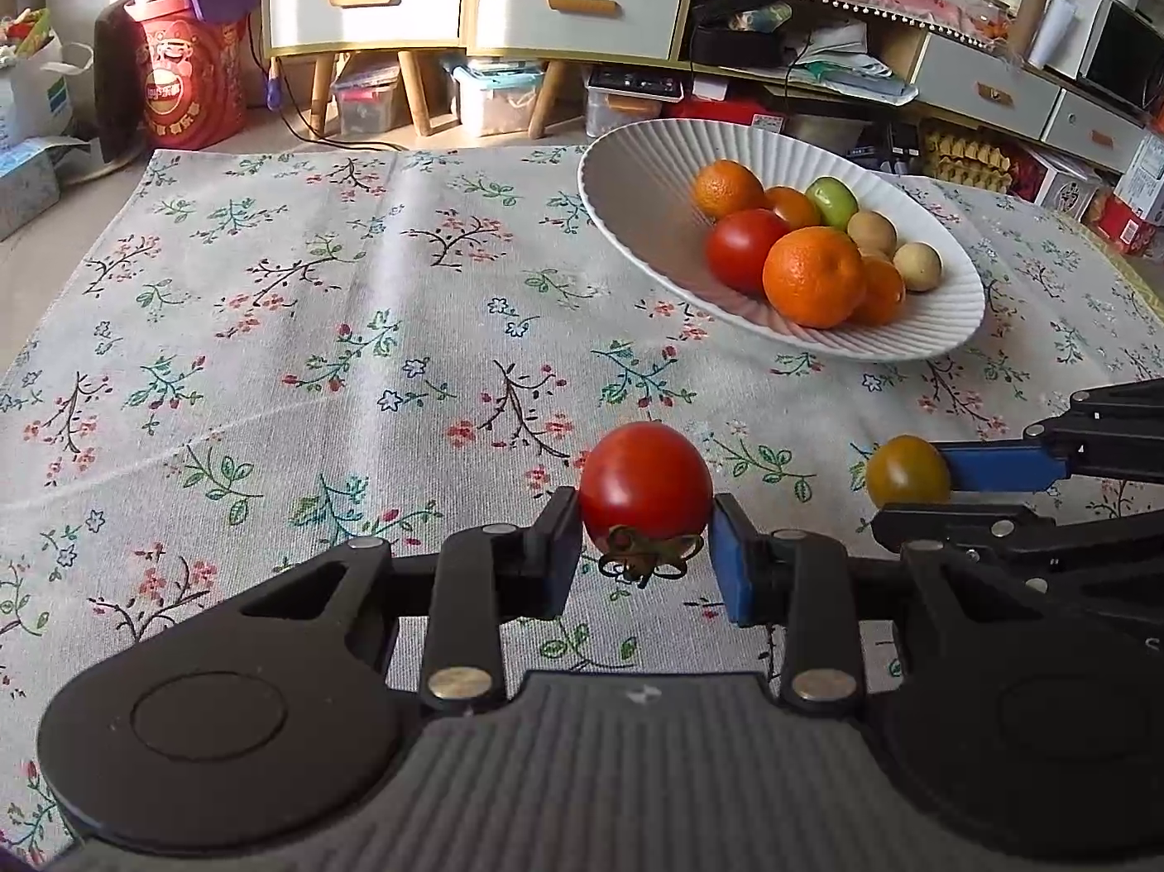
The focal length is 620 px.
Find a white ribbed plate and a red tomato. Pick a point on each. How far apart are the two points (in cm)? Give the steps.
White ribbed plate: at (636, 176), depth ≈ 30.0 cm
Red tomato: at (645, 478), depth ≈ 13.8 cm
Gap in the image plane ≈ 12.0 cm
Depth gap = 30.0 - 13.8 = 16.2 cm
Straight-line distance = sqrt(gap in the image plane^2 + depth gap^2) = sqrt(12.0^2 + 16.2^2) = 20.2 cm
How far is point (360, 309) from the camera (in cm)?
24.1
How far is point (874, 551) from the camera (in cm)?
20.1
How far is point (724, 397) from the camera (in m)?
0.244
